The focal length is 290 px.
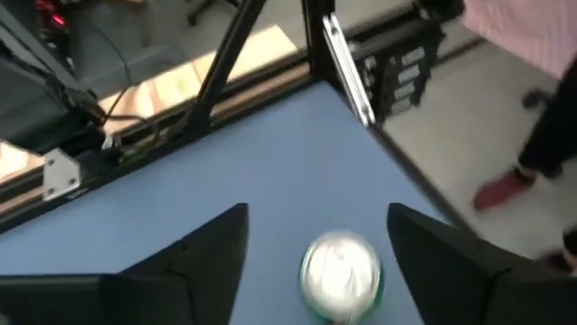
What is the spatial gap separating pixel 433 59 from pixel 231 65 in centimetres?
37.7

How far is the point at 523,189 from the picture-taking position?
1067 mm

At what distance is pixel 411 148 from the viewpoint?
4.130ft

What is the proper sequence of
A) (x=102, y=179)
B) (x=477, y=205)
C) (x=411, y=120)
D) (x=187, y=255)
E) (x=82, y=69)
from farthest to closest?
(x=82, y=69) → (x=411, y=120) → (x=477, y=205) → (x=102, y=179) → (x=187, y=255)

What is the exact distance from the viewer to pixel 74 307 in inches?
1.42

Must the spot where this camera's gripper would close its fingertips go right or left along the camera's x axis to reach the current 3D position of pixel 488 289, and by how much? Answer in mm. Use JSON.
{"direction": "right", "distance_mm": 30}

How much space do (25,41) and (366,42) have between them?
0.441 m

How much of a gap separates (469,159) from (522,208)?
0.254 meters

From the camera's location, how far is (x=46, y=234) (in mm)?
396

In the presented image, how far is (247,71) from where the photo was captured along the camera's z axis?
1.538ft

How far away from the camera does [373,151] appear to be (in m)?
0.412

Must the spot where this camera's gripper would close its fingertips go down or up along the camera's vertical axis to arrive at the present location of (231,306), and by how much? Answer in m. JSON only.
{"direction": "down", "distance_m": 0.024}

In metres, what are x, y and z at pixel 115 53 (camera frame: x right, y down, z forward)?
(-0.992, -0.630, 1.635)

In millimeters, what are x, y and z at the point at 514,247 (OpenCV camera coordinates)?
(781, 289, 1010)

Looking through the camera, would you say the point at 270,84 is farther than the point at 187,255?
Yes

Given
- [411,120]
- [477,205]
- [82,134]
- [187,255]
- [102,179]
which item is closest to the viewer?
[187,255]

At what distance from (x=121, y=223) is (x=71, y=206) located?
0.092 meters

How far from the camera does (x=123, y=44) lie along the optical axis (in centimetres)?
171.6

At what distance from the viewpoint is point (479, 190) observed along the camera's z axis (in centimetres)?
111.5

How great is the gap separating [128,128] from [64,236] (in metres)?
0.169

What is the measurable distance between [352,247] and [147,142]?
34.4 cm

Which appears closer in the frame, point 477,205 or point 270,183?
point 270,183

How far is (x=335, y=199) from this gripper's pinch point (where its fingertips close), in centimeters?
27.5

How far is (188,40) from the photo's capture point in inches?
67.43

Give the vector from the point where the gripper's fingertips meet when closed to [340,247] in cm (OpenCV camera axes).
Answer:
(2.7, 4.4, 11.3)

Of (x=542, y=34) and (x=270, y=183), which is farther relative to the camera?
(x=542, y=34)

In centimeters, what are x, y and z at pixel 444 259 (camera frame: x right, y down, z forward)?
(3.8, 2.4, 7.3)
